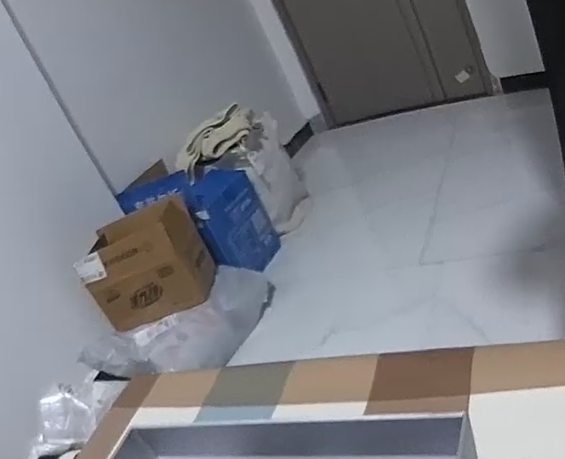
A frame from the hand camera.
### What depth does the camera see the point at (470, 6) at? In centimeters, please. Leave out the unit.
210.1

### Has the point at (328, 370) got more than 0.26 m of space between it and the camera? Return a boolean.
True

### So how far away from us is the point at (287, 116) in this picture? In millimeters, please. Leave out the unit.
2472

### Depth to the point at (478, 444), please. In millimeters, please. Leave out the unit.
233

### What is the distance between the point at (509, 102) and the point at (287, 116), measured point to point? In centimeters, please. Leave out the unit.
100.7

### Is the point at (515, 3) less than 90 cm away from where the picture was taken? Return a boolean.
False

